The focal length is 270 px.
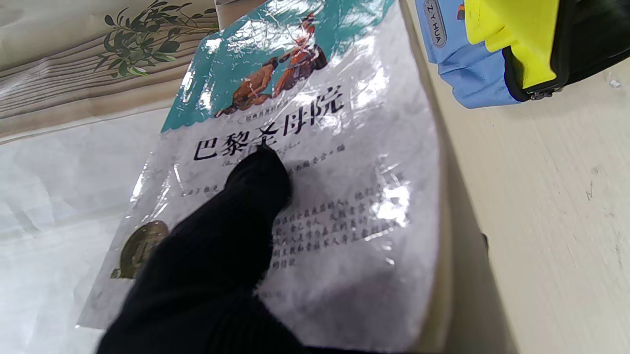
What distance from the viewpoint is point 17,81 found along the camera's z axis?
0.747 meters

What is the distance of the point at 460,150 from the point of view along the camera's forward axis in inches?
18.35

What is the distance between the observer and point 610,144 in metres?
0.230

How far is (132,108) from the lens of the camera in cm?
67.0

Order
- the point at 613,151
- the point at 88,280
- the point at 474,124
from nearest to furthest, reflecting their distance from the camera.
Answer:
the point at 613,151 → the point at 474,124 → the point at 88,280

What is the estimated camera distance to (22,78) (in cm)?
74.8

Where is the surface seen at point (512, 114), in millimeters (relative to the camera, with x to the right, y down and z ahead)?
(263, -85, 334)

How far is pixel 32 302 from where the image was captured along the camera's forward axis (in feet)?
1.822

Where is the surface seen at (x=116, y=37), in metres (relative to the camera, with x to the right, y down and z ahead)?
(-0.524, -0.412, 0.753)

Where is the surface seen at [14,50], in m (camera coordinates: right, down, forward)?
(-0.857, -0.395, 0.778)

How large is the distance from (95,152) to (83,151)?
3.4cm

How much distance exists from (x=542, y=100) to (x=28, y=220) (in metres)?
0.988

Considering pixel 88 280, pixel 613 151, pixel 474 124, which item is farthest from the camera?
pixel 88 280

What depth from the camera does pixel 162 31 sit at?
2.440ft

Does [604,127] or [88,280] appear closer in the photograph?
[604,127]

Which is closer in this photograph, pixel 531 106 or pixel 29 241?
pixel 531 106

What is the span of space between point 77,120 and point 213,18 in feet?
1.473

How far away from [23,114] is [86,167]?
285mm

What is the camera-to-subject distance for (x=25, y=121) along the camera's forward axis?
27.59 inches

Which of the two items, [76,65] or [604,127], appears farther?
[76,65]

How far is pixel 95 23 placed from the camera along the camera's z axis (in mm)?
772

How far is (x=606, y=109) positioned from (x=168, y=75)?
2.621 feet

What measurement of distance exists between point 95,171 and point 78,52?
1.293 ft
